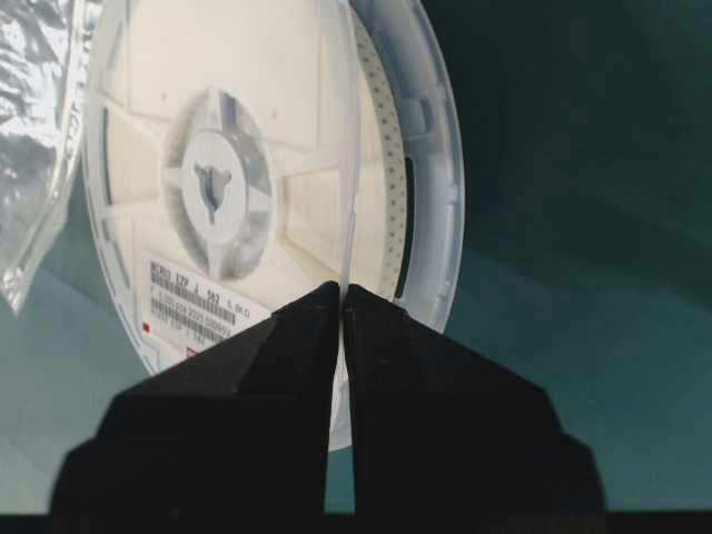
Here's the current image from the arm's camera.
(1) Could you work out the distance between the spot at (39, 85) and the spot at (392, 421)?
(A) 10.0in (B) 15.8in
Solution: (A)
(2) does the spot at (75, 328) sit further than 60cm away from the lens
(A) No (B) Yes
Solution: (A)
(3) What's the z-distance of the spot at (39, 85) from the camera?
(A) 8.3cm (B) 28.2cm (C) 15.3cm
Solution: (B)
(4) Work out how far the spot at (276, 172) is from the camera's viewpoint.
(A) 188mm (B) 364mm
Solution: (A)
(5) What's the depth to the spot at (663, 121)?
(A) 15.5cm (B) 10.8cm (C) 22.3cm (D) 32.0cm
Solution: (A)
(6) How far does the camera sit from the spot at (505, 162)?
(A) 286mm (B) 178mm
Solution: (B)
